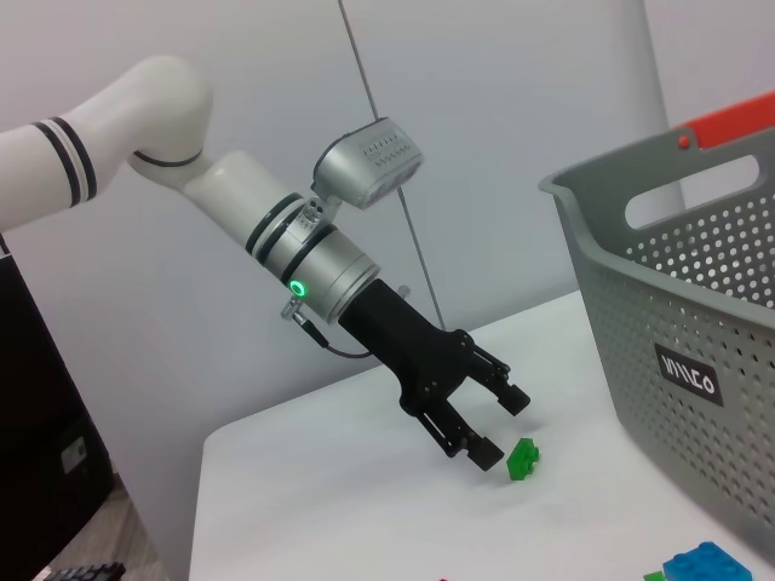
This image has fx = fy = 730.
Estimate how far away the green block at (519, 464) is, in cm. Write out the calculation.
Physical span ≈ 3.0 cm
Edges: (511, 478), (533, 444)
Span in the image = sqrt((533 - 511)^2 + (478 - 444)^2) = 40 px
Distance = focal length * physical span / span in the image = 730 * 3.0 / 40 = 54.8 cm
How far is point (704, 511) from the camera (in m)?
0.43
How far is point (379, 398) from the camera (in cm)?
73.7
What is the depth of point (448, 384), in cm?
51.2
